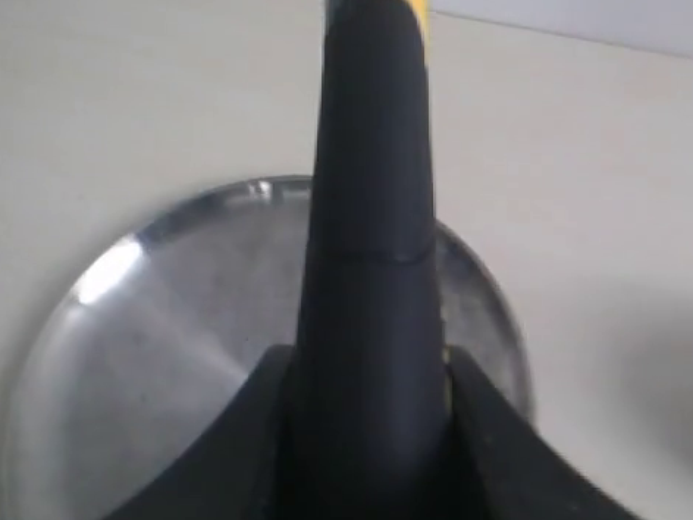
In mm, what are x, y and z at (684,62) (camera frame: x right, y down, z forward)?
(216, -126, 452)

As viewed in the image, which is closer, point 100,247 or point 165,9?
point 100,247

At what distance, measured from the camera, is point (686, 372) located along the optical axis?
1.147ft

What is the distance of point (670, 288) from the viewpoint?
1.224 ft

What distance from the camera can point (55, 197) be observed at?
18.81 inches

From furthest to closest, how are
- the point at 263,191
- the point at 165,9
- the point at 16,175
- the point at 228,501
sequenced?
the point at 165,9
the point at 16,175
the point at 263,191
the point at 228,501

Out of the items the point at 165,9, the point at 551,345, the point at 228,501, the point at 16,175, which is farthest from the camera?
the point at 165,9

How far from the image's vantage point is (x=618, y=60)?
461 millimetres

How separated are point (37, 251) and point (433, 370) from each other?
1.384 feet

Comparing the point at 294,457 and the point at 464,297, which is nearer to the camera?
the point at 294,457

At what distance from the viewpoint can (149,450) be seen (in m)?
0.37

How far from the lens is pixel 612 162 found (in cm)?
42.0

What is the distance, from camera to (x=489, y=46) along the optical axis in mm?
487

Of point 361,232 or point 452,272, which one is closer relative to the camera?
point 361,232

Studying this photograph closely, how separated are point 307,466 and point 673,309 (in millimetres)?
330

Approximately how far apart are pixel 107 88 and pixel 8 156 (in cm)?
8.2

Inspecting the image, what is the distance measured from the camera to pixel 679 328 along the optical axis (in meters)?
0.36

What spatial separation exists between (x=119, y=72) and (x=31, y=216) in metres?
0.13

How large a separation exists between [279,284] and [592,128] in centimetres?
21.2

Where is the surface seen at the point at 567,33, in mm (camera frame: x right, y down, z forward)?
(150, -153, 477)

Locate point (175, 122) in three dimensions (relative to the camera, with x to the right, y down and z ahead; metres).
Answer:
(-0.118, -0.095, 0.496)

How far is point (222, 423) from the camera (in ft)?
0.30

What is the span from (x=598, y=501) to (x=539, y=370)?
0.971 feet
